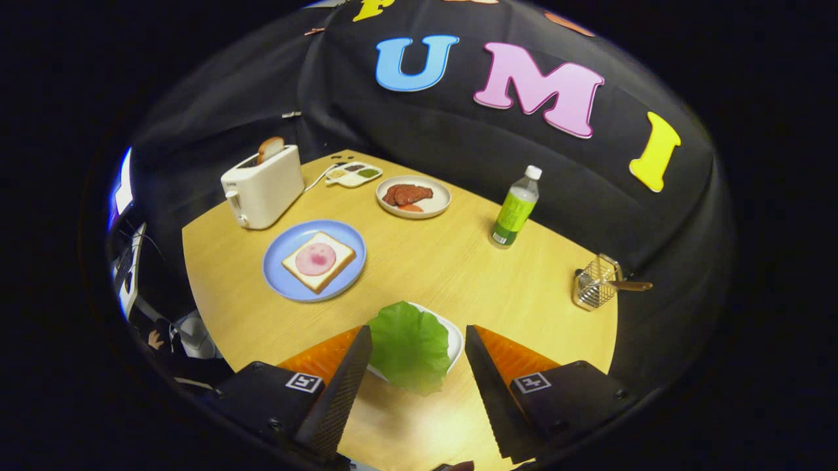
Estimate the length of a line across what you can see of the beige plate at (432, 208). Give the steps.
True size ≈ 20.5 cm
Edge pixels: (376, 197), (451, 197)
Size in pixels = 451 - 376 = 75 px
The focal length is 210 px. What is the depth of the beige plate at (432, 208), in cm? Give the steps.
Depth = focal length · true size / size in pixels = 210 · 20.5 / 75 = 57.4 cm
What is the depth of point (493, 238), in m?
0.478
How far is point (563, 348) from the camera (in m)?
0.281
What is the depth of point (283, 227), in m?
0.436
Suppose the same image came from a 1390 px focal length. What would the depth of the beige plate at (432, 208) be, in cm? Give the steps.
Depth = focal length · true size / size in pixels = 1390 · 20.5 / 75 = 379.9 cm
